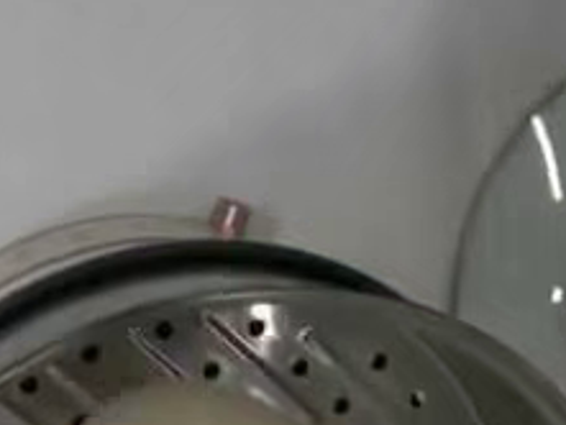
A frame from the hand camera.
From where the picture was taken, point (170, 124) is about 44 cm away.
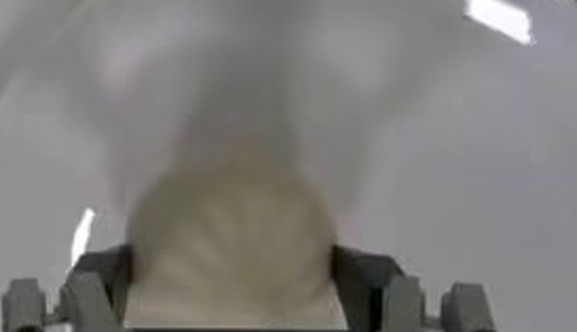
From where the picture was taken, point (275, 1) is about 28 cm away.
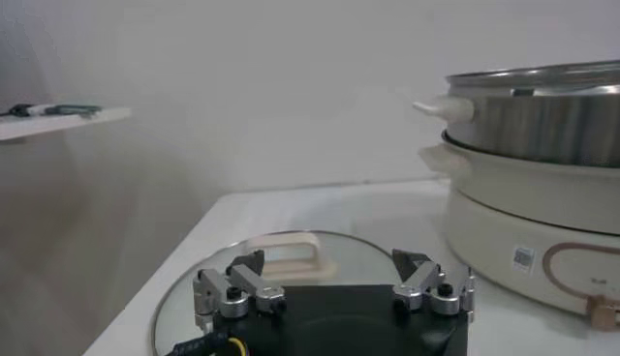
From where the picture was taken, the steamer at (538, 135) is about 26 cm away.
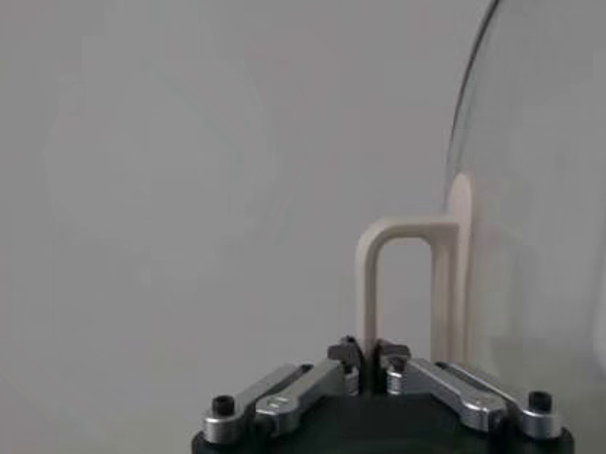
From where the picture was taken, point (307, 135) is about 55 cm away.
